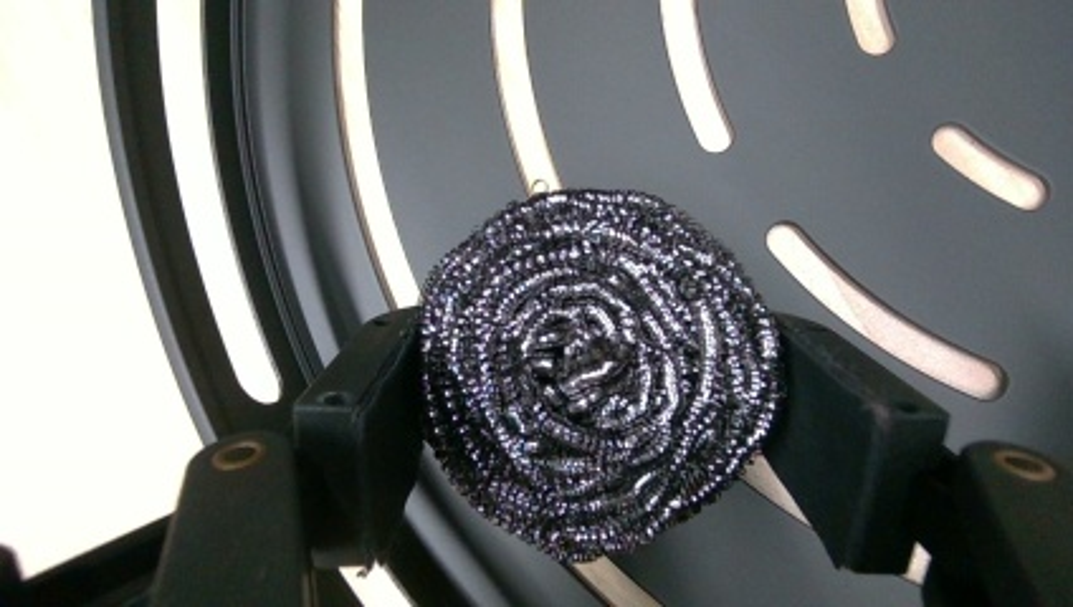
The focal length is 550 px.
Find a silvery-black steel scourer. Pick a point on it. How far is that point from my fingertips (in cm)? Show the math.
Where the fingertips would meet: pixel (579, 335), depth ≈ 11.2 cm
Silvery-black steel scourer: pixel (601, 335), depth ≈ 7.3 cm
Forward = object depth - fingertip depth = 7.3 - 11.2 = -3.9 cm
Right of the fingertips ≈ 0.0 cm
Down from the fingertips ≈ -0.2 cm
Distance = √(forward² + right² + down²) = √((-3.9)² + 0.0² + (-0.2)²) = 3.9 cm
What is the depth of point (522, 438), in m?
0.073
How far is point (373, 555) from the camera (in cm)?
7.0
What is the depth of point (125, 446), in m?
0.141
